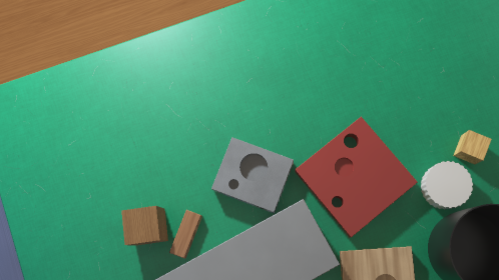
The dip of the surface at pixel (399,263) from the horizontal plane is 0°.
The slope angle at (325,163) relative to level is 0°.
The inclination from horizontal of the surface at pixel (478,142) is 0°.
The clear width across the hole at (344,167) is 2.5 centimetres.
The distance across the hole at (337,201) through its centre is 1.5 centimetres.
